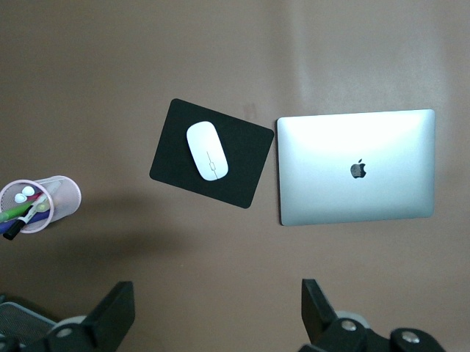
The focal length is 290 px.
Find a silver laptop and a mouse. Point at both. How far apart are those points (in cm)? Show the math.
Silver laptop: pixel (351, 168), depth ≈ 54.7 cm
Mouse: pixel (204, 144), depth ≈ 52.5 cm
Difference across the image ≈ 28.3 cm
Depth difference = 54.7 - 52.5 = 2.2 cm
Total distance = √(difference across the image² + depth difference²) = √(28.3² + 2.2²) = 28.4 cm
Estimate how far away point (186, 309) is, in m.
0.585
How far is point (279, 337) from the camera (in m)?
0.594
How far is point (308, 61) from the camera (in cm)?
53.1
